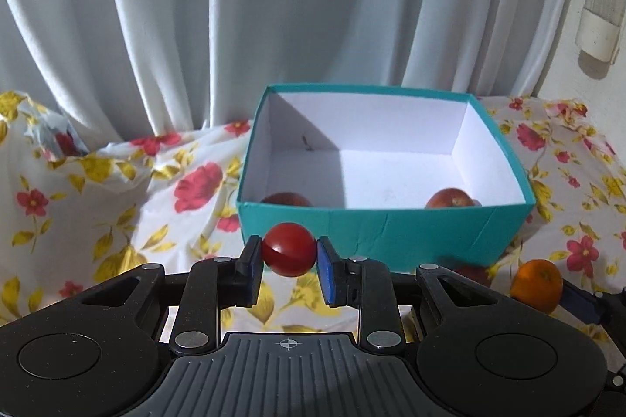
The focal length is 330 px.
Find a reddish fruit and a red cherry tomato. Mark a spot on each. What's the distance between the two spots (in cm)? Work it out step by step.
Reddish fruit: pixel (447, 198), depth ≈ 32.5 cm
Red cherry tomato: pixel (290, 249), depth ≈ 13.6 cm
Offset in the image plane ≈ 17.4 cm
Depth offset = 32.5 - 13.6 = 18.9 cm
Straight-line distance = √(offset in the image plane² + depth offset²) = √(17.4² + 18.9²) = 25.7 cm
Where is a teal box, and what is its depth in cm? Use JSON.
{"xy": [367, 154], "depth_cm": 46.4}
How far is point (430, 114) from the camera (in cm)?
41.8
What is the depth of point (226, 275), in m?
0.100
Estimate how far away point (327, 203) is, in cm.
40.2
